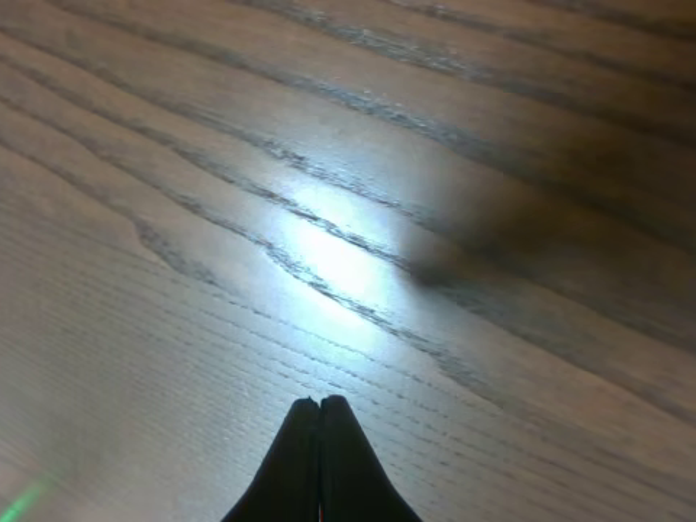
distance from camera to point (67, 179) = 0.135 m.
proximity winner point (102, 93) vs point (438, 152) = Point (438, 152).
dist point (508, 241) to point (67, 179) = 0.125 m.
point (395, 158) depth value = 0.098 m.
